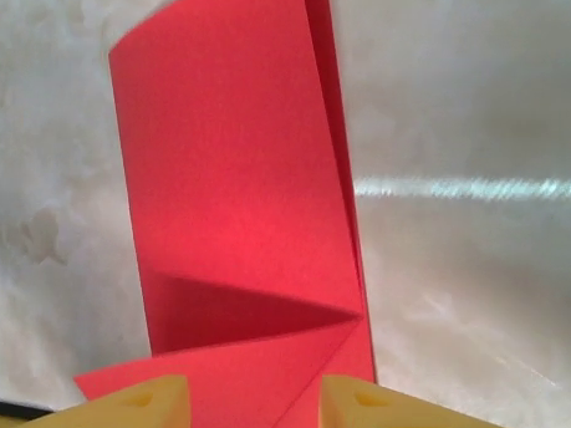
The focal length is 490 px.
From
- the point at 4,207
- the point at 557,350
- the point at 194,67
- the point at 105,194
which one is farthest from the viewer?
the point at 4,207

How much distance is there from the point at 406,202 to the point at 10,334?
25.0 cm

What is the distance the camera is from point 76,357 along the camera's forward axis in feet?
0.749

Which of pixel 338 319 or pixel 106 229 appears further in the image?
pixel 106 229

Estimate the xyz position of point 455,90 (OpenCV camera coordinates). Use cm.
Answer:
(3.8, -2.8, 11.2)

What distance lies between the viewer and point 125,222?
19.1 cm

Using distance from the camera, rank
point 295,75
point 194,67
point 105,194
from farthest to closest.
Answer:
1. point 105,194
2. point 194,67
3. point 295,75

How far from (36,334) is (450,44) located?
0.242 metres

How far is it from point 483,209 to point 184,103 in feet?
0.327

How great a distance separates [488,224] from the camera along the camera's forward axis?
112 millimetres

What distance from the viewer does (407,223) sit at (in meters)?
0.123

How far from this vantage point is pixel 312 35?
0.432 ft

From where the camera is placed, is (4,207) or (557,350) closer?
(557,350)

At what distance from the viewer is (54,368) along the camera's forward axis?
0.244 m

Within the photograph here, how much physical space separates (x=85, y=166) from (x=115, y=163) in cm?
2.2

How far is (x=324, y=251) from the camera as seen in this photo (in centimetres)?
13.8

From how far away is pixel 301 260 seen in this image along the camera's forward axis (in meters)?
0.142

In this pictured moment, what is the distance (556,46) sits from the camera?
0.330 ft

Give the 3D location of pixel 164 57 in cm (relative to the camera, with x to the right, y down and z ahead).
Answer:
(-4.2, -5.4, 16.5)

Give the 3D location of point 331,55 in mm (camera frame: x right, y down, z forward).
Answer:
(12, -42, 129)

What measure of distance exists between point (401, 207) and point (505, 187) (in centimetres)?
2.4

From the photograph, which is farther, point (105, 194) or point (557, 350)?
point (105, 194)

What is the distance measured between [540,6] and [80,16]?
168 millimetres
